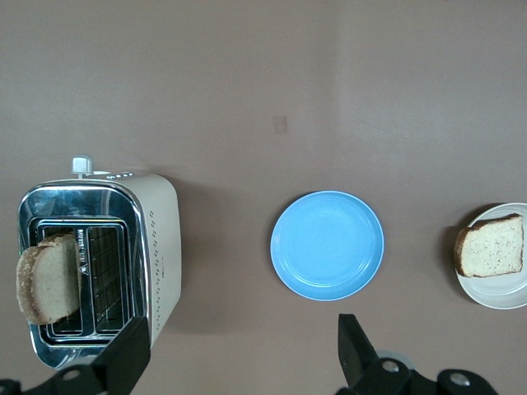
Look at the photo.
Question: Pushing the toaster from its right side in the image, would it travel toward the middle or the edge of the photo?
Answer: the edge

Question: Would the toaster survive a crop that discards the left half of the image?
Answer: no

